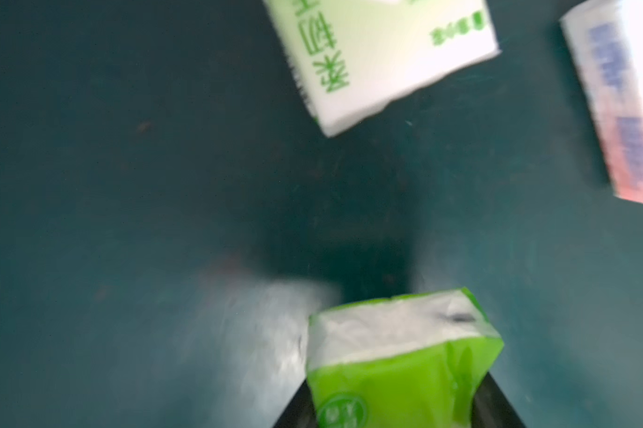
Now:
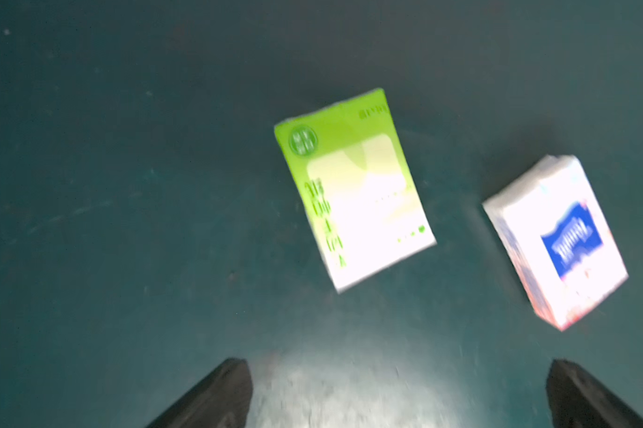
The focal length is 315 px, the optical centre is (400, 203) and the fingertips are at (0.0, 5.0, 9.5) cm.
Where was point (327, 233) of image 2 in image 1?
[300, 11]
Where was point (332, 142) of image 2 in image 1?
out of view
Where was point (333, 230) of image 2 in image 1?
[311, 2]
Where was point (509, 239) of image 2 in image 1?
[608, 69]
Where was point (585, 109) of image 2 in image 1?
out of view
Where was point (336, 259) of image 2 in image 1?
[322, 71]
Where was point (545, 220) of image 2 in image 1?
out of view
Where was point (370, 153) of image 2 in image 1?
out of view
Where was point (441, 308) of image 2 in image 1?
[486, 186]
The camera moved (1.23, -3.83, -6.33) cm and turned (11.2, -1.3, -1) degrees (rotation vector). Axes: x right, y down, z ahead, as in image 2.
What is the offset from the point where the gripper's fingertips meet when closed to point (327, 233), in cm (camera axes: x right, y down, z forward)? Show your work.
Match in image 1: (300, 11)
Lens distortion: small
Without the rotation = (300, 11) rotated by (-11.2, 1.3, 1) degrees = (319, 87)
Parallax in y = 87 - 233 = -146 px
Pixels from centre = 87 - 203 = -116 px
Depth = (focal length * move down - pixels from centre * move ahead) / parallax = (315 * (-3.83) - (-116) * (-6.33)) / (-146) = (-1206.45 - 734.28) / (-146) = -1940.73 / (-146) = 13.3 cm
Right of the camera = (x - centre x) * depth / focal length = (327 - 400) * 13.3 / 315 = -3.1 cm
Down from the camera = (y - centre y) * depth / focal length = (233 - 203) * 13.3 / 315 = 1.3 cm
Offset = (right, down, depth) - fingertips = (-3.1, 1.3, 13.3) - (0.0, 5.0, 9.5) = (-3.1, -3.7, 3.8) cm
Between the fingers? no
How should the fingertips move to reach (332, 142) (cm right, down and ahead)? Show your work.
Match in image 1: out of view, so can't triangulate
Estimated depth ≈ 13.7 cm
Right of the camera ≈ -3.0 cm
Down from the camera ≈ -2.5 cm
Offset = (right, down, depth) - fingertips = (-3.0, -2.5, 13.7) - (0.0, 5.0, 9.5) = (-3.0, -7.5, 4.2) cm
Between the fingers? no
